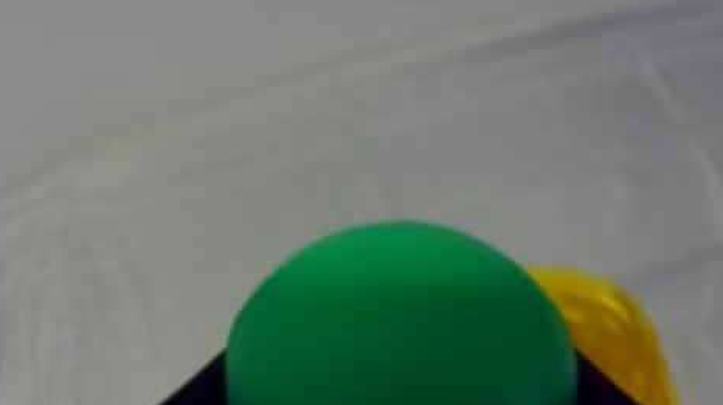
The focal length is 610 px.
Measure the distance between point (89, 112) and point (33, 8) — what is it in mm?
102

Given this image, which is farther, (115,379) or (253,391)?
(115,379)

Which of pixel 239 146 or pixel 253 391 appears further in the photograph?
pixel 239 146

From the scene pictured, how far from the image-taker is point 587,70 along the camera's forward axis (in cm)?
46.7

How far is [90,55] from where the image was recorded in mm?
395

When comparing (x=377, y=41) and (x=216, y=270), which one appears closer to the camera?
(x=216, y=270)

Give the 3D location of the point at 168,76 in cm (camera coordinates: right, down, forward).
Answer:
(-14.7, -9.5, 43.4)

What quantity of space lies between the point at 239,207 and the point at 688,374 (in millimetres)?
324

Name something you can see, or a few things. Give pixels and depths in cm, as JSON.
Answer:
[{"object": "round green pear", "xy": [399, 373], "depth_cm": 9.1}, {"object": "yellow basket", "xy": [613, 340], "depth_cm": 27.6}]

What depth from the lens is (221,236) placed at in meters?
0.405

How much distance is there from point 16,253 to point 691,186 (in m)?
0.516

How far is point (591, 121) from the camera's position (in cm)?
44.1

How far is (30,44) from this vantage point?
14.46 inches

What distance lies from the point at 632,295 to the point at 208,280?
282 mm

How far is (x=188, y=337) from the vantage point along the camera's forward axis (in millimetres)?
371

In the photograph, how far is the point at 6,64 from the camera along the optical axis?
37.2 centimetres

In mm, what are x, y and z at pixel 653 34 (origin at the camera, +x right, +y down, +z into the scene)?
(262, -156, 487)

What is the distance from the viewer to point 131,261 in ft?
1.308
